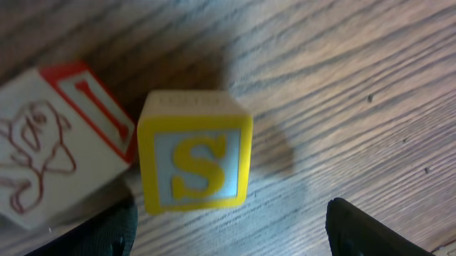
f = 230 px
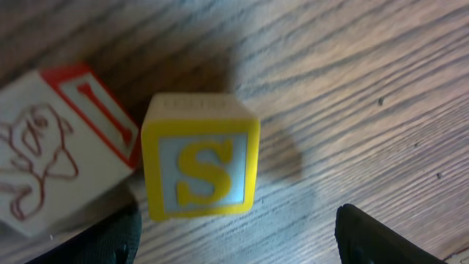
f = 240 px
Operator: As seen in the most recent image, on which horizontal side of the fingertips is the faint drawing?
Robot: left
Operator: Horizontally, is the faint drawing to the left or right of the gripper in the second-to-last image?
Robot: left
